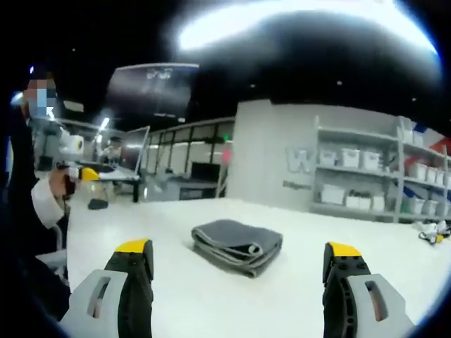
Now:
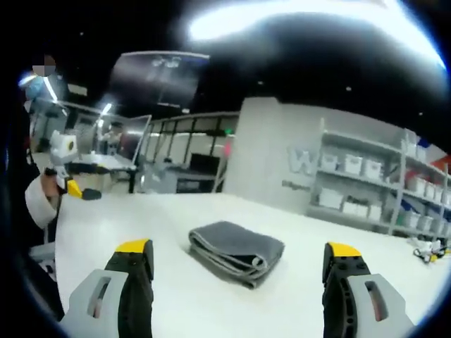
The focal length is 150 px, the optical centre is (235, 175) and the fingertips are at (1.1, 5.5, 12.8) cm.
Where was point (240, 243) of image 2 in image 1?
[239, 236]
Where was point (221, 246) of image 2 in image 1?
[222, 239]
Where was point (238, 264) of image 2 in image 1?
[238, 254]
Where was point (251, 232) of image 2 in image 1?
[249, 226]
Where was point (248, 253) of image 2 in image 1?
[246, 243]
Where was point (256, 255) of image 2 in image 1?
[253, 243]
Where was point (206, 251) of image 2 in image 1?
[208, 245]
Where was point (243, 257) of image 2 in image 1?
[242, 247]
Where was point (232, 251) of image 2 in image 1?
[231, 243]
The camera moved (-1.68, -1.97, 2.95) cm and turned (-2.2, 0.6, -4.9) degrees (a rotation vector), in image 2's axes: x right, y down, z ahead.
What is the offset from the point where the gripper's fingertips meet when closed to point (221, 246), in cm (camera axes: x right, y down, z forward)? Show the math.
Same point in image 1: (222, 239)
Lens distortion: too large to triangulate
Estimated depth: about 29.3 cm
Right of the camera: about -2.9 cm
Down from the camera: about 15.2 cm
From the fingertips = (right, down, depth) - fingertips = (-2.9, 15.2, 29.3) - (1.1, 5.5, 12.8) = (-4.0, 9.7, 16.5) cm
Would the fingertips close on that exact spot? no
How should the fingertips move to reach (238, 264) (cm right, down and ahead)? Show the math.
Same point in image 1: (238, 254)
Lens distortion: too large to triangulate
Estimated depth: about 25.5 cm
Right of the camera: about 0.5 cm
Down from the camera: about 17.3 cm
From the fingertips = (right, down, depth) - fingertips = (0.5, 17.3, 25.5) - (1.1, 5.5, 12.8) = (-0.6, 11.8, 12.7) cm
Would the fingertips close on that exact spot? no
